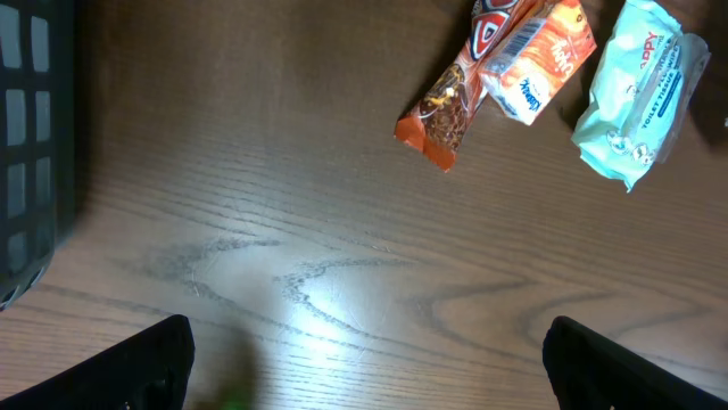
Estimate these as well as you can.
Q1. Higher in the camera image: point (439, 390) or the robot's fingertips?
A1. The robot's fingertips.

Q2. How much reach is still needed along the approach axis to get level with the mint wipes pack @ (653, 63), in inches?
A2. 7.8 in.

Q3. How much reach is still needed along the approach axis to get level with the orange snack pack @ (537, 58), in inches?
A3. 7.2 in.

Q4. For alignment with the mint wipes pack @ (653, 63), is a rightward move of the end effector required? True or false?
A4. True.

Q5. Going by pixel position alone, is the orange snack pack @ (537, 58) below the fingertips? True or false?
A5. False.

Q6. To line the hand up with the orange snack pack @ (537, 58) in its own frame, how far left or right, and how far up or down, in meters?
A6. 0.110 m to the right; 0.053 m up.

